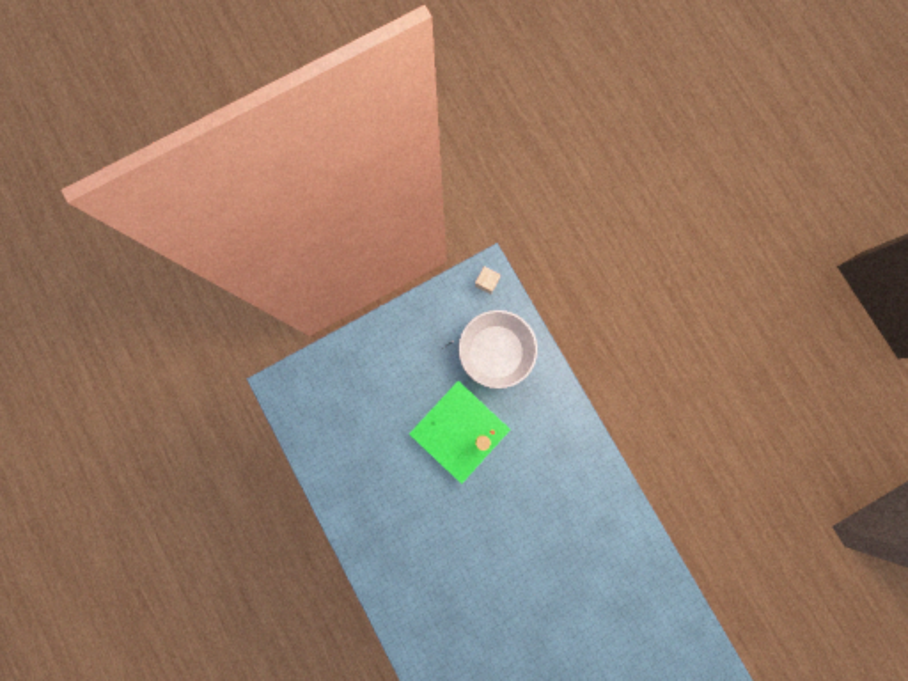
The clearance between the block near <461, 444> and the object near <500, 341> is 25 mm.
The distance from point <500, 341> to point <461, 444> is 196 mm.
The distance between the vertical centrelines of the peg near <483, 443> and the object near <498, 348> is 160 mm.
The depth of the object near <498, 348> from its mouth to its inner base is 48 mm.
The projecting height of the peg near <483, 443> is 58 mm.
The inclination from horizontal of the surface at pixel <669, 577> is 0 deg.
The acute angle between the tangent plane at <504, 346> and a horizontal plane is 0 deg.
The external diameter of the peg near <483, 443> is 22 mm.
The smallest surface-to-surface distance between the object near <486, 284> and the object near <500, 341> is 41 mm.
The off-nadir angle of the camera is 8 deg.
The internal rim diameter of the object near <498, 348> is 128 mm.
